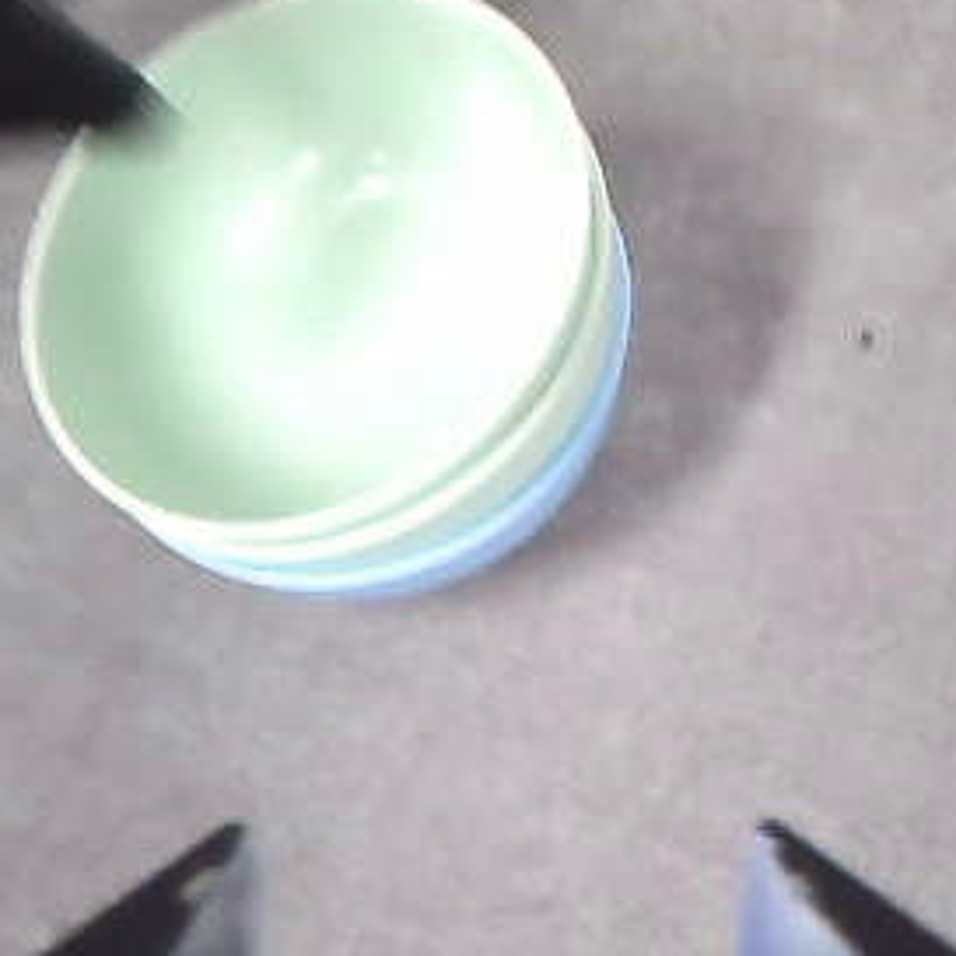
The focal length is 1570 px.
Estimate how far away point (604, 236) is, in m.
0.336
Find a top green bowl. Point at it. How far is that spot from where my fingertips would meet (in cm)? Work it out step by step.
Where the fingertips would meet: at (502, 863), depth ≈ 13.4 cm
Top green bowl: at (309, 292), depth ≈ 40.8 cm
Forward = object depth - fingertip depth = 40.8 - 13.4 = 27.4 cm
Right of the fingertips ≈ -5.0 cm
Down from the fingertips ≈ -9.5 cm
Straight-line distance = √(forward² + right² + down²) = √(27.4² + (-5.0)² + (-9.5)²) = 29.4 cm
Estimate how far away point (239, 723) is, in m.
0.398
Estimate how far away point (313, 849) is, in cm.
38.2
